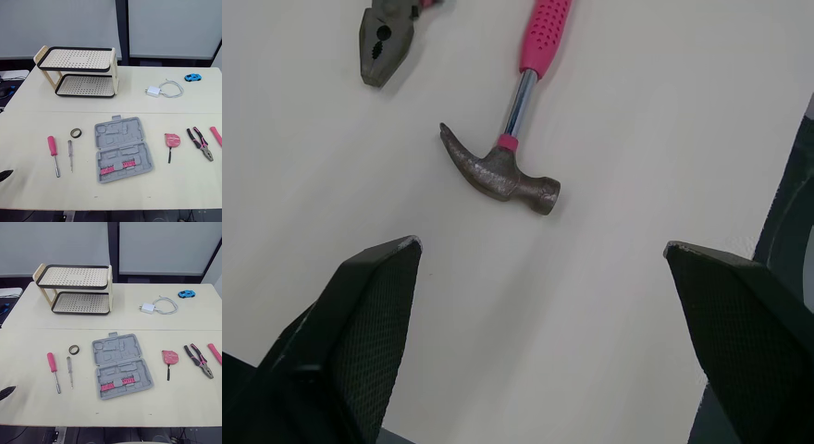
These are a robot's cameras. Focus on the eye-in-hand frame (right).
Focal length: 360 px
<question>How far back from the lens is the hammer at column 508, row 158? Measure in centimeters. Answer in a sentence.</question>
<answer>The camera is separated from the hammer at column 508, row 158 by 19.9 cm.</answer>
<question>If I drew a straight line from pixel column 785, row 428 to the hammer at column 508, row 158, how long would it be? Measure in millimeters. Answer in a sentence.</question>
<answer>Measured point to point, pixel column 785, row 428 and the hammer at column 508, row 158 are 164 mm apart.</answer>
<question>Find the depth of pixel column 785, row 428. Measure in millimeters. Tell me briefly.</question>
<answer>Pixel column 785, row 428 sits 60 mm from the camera.</answer>
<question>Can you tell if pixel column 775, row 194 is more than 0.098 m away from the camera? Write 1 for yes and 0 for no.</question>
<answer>1</answer>
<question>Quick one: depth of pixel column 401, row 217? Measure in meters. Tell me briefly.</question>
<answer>Pixel column 401, row 217 is at a depth of 0.190 m.</answer>
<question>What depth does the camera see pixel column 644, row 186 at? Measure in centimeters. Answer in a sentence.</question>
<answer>The estimated depth of pixel column 644, row 186 from the camera is 21.9 cm.</answer>
